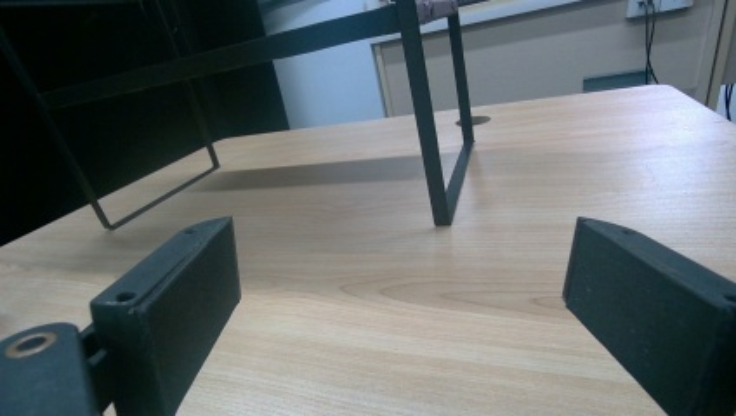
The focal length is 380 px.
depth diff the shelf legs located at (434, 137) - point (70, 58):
-1.013 m.
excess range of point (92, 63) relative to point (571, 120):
0.880 m.
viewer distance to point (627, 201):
0.255 m.
